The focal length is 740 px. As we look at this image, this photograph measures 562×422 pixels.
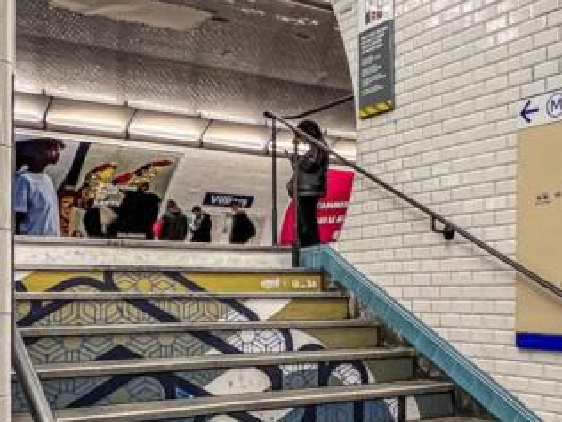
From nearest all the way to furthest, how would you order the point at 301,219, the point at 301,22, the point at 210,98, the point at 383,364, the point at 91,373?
the point at 91,373
the point at 383,364
the point at 301,219
the point at 301,22
the point at 210,98

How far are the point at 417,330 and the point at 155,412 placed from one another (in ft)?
5.55

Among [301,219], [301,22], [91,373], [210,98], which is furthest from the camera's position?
[210,98]

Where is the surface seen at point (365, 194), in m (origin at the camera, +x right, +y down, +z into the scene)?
(0.54, -0.10, 4.73)

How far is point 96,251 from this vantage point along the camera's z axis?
15.5 feet

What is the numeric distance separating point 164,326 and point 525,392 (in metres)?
1.83

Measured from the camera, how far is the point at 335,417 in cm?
356

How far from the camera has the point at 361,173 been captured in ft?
15.2

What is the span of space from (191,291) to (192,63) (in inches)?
229

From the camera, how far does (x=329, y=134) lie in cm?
1321

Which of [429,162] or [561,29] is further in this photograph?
[429,162]

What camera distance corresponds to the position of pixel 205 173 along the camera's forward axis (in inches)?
466

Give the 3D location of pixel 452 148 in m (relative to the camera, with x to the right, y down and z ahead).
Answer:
(0.94, -0.34, 4.04)

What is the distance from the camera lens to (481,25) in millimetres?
3899

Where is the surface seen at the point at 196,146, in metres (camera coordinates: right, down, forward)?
(-1.28, -0.96, 11.47)

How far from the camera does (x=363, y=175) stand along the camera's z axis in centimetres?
462

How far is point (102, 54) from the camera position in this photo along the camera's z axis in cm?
924

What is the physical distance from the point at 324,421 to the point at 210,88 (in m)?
7.64

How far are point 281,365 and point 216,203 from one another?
8.55m

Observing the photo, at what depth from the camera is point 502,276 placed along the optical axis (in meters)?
3.68

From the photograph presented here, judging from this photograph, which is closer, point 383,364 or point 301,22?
point 383,364

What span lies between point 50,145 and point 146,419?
7.68 m

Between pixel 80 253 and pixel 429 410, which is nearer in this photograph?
pixel 429 410
